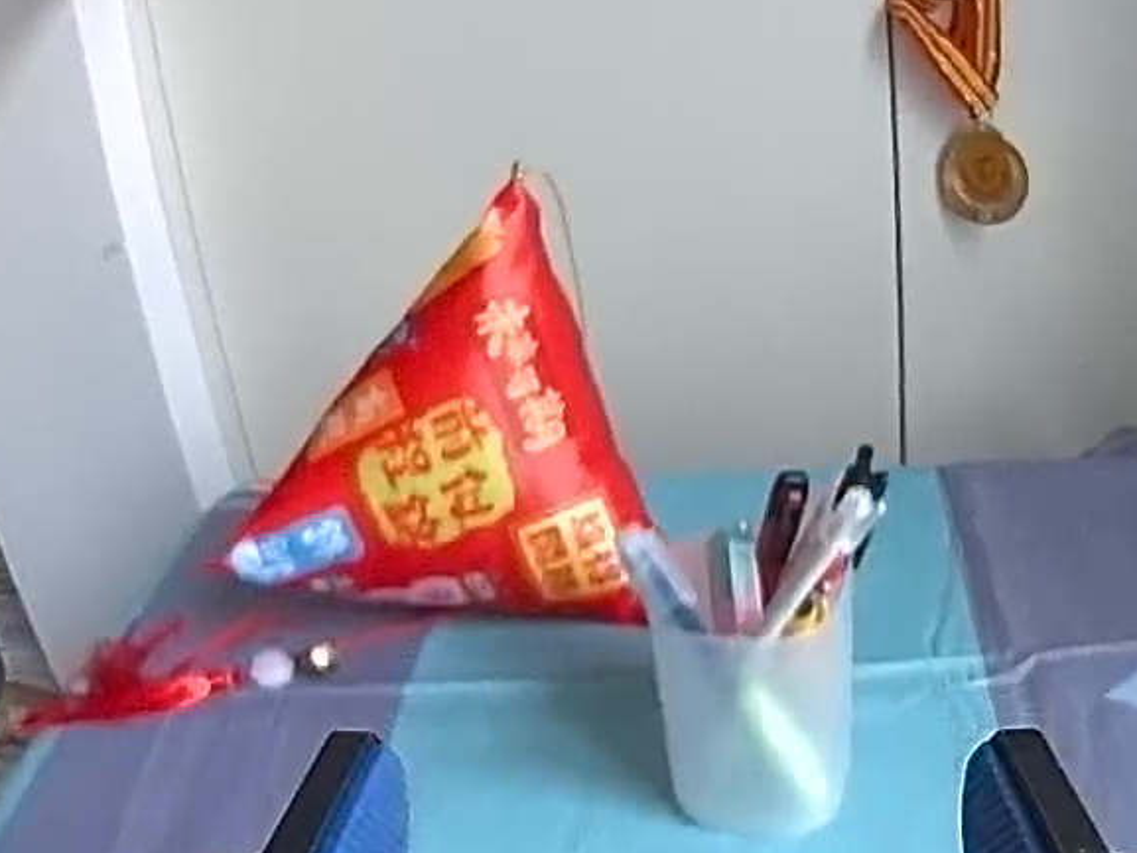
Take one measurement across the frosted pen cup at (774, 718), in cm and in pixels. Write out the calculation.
Actual span ~ 6.8 cm
Endpoints: (662, 730), (852, 710)
Span in the image = sqrt((852 - 662)**2 + (730 - 710)**2) = 191 px
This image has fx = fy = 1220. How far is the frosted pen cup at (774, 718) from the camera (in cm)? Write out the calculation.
Depth = focal length * actual span / span in the image = 1220 * 6.8 / 191 = 43.4 cm
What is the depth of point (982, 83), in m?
0.741
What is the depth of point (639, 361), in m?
0.879
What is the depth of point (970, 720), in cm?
47.6
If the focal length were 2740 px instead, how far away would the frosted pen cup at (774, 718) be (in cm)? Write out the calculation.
Depth = focal length * actual span / span in the image = 2740 * 6.8 / 191 = 97.5 cm
